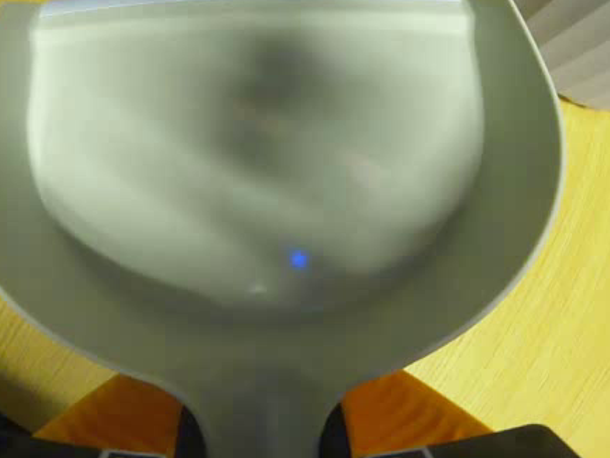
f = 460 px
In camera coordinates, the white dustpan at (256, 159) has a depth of 0.157 m.
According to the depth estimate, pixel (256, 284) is 0.157 m from the camera.
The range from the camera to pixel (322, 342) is 0.137 m.
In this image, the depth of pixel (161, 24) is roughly 0.144 m.
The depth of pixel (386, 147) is 0.159 m.
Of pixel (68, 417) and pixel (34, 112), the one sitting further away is pixel (34, 112).
